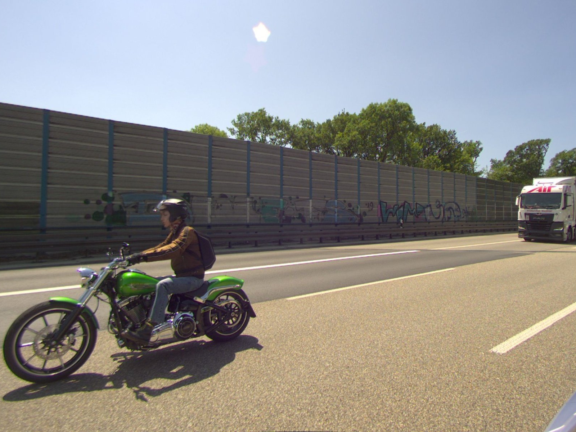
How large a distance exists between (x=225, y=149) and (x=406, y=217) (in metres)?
14.5

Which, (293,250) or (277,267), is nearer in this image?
(277,267)

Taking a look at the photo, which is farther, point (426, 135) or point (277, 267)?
point (426, 135)

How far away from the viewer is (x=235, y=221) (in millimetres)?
16925

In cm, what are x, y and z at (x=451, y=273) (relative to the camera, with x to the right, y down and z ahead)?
(416, 141, 891)

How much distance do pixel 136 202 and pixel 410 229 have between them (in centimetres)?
1642

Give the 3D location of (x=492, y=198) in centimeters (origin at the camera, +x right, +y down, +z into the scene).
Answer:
(1962, -161, 3349)

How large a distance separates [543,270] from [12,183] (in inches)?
642

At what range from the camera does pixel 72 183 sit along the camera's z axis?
42.5 ft

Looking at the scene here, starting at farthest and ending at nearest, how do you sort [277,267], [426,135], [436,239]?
[426,135]
[436,239]
[277,267]

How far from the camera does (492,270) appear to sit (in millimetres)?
9689

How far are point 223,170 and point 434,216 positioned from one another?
18057mm

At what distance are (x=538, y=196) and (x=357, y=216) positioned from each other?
1174cm

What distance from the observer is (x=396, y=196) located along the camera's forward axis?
24.5m

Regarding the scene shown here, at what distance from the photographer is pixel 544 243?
19702 mm

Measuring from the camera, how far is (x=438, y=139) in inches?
2725

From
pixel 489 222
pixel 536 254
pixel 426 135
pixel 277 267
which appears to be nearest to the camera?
pixel 277 267

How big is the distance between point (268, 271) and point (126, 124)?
28.8 feet

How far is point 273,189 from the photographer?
60.0ft

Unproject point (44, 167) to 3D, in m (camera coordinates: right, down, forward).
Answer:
(-8.27, -1.58, 12.47)

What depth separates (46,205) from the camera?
12488 mm

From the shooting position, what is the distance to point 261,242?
1774 cm

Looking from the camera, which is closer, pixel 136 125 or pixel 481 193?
pixel 136 125
